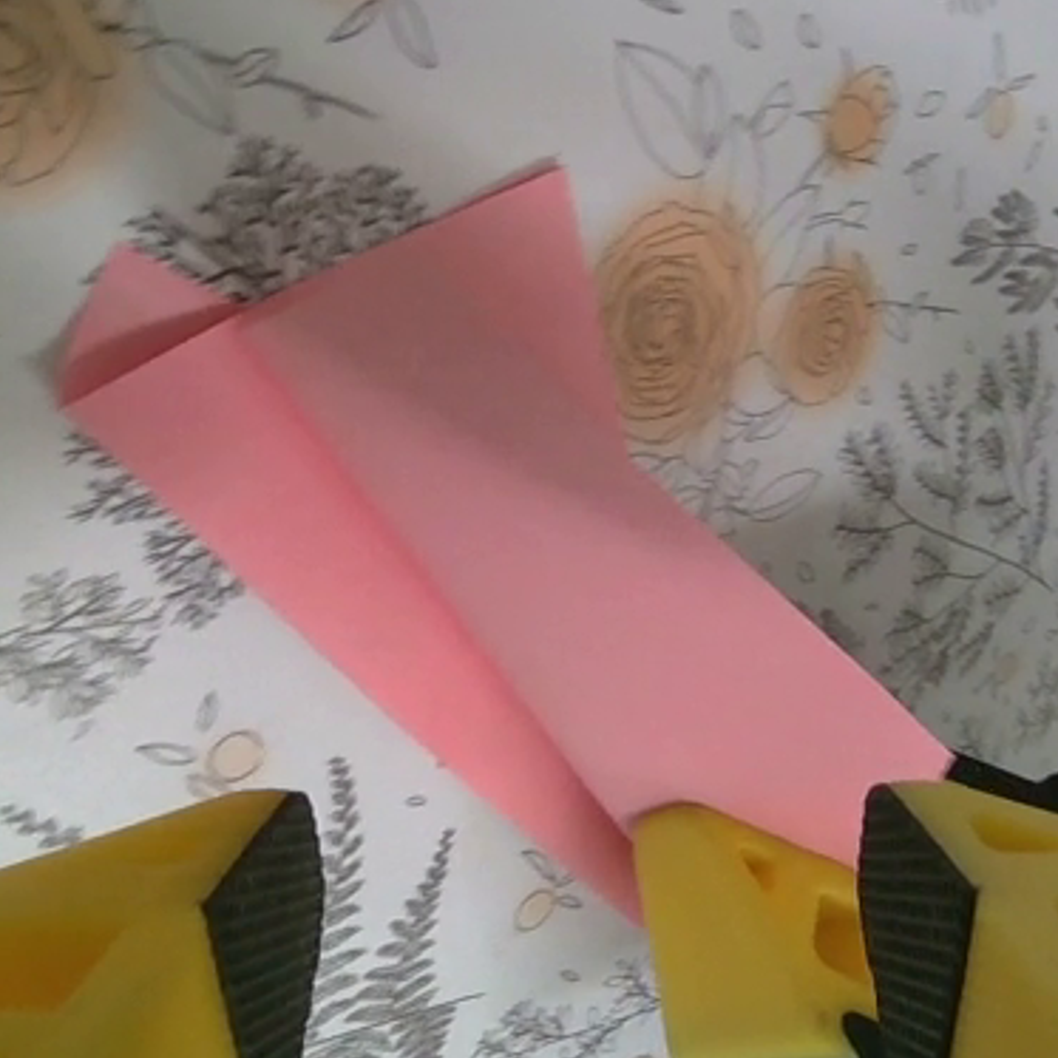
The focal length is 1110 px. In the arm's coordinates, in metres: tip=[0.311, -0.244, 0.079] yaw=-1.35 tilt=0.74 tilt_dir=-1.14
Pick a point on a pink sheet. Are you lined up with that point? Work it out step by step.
Pink sheet: at (392, 435)
Going straight down, the gripper lands at: (247, 590)
Offset right in the picture: about 0.018 m
Offset up in the picture: about 0.018 m
Picture right, in the arm's axes = (cos(yaw), sin(yaw)) = (cos(-1.35), sin(-1.35)) = (0.219, -0.976)
Picture up, in the arm's axes = (-sin(yaw), cos(yaw)) = (0.976, 0.219)
Move = offset right * picture right + offset up * picture up = 0.018 * (0.219, -0.976) + 0.018 * (0.976, 0.219) = (0.022, -0.014) m
New position = tip + move = (0.311, -0.244) + (0.022, -0.014) = (0.333, -0.258) m
Length of the move = sqrt(0.022^2 + (-0.014)^2) = 0.026 m
Lined up (within 0.02 m)? 0.026 >= 0.02, so no
